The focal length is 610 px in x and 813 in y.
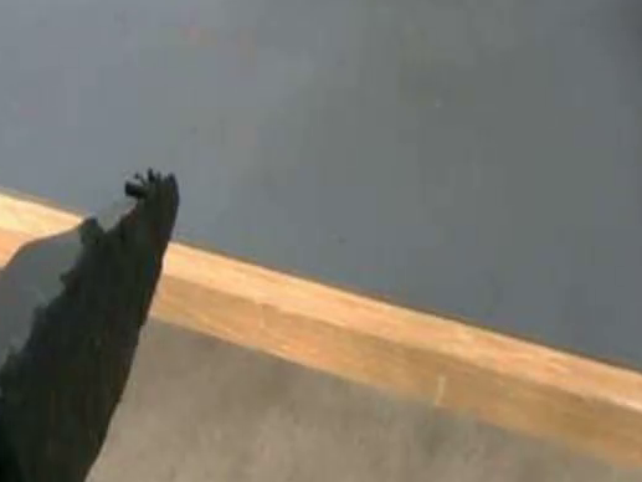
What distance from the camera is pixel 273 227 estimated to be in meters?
0.259

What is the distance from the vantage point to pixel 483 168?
275 mm

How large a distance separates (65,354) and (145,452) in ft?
3.592

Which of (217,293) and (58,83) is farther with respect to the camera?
(58,83)

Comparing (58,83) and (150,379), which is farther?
(150,379)

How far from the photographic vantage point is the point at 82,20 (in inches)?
14.61

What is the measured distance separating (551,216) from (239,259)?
134 millimetres

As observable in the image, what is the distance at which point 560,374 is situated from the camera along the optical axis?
20.8cm

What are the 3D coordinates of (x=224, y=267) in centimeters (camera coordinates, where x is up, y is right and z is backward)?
(-0.8, -3.9, -24.9)

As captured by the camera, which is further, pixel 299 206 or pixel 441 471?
pixel 441 471

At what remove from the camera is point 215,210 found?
267 millimetres

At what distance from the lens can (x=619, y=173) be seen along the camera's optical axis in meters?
0.267

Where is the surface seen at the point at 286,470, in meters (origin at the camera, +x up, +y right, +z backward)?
(-0.297, -0.058, -1.073)

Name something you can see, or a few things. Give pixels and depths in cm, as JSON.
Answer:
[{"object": "grey mat", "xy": [278, 34], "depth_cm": 34.9}]

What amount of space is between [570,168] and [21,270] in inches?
9.42

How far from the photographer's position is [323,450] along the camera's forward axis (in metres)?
1.084

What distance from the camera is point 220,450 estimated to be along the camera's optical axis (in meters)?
1.107

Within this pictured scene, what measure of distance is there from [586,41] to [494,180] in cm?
12.2
